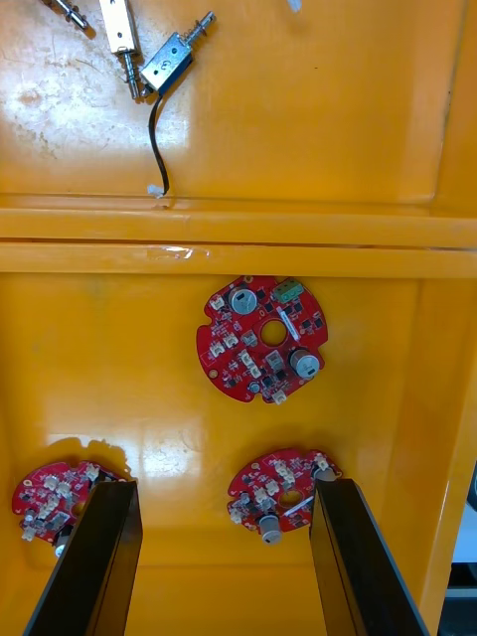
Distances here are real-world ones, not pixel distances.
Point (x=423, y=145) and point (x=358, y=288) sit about 0.099 m from each other.
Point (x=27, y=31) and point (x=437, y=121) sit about 0.250 m from each other.
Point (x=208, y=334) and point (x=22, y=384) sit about 0.144 m from each other.
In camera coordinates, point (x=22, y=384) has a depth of 0.284 m.
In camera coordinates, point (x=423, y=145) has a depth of 0.245 m.
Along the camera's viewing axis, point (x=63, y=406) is 0.289 m out.
